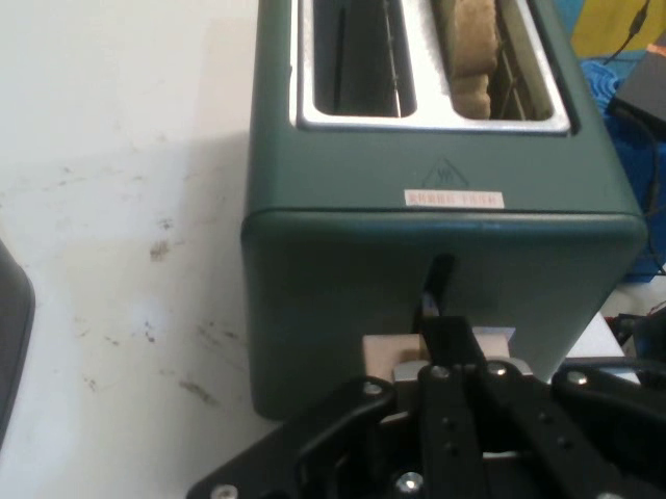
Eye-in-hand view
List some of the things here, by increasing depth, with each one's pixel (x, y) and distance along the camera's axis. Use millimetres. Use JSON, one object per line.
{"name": "green toaster", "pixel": [369, 197], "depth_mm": 193}
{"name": "bread slice", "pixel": [469, 41], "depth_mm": 211}
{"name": "black plastic object", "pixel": [17, 293], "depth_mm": 323}
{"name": "blue plastic crate", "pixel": [635, 149], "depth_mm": 809}

